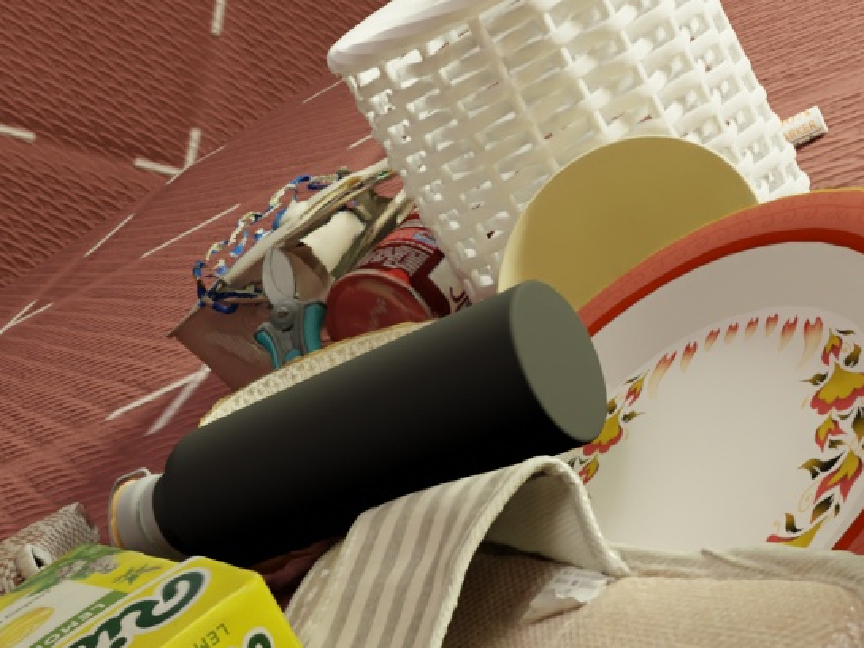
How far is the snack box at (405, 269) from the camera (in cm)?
88.2
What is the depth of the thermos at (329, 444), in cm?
56.8
